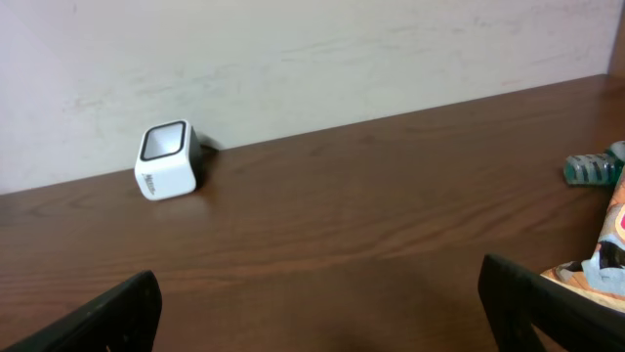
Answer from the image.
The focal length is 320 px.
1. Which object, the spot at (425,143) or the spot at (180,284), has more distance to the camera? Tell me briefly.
The spot at (425,143) lies farther out.
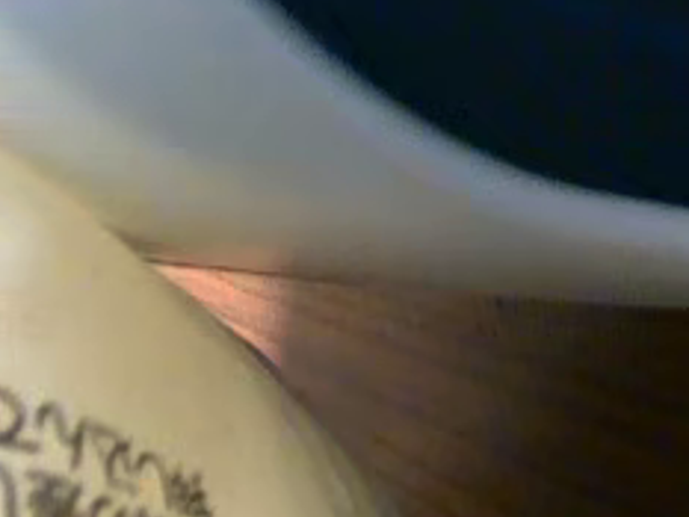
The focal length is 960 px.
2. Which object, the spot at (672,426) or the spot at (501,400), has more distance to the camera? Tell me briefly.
The spot at (501,400) lies farther out.
